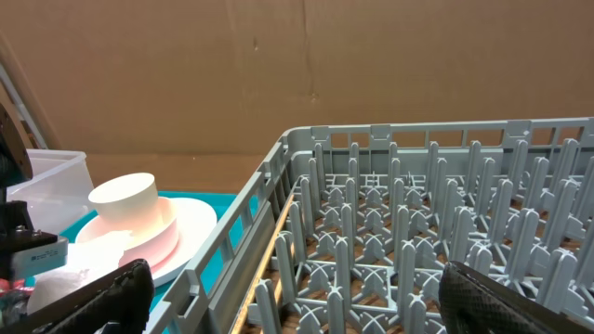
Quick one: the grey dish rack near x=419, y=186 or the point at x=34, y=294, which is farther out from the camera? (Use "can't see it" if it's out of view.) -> grey dish rack near x=419, y=186
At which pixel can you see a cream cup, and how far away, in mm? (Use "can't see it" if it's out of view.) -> x=125, y=200, 350 millimeters
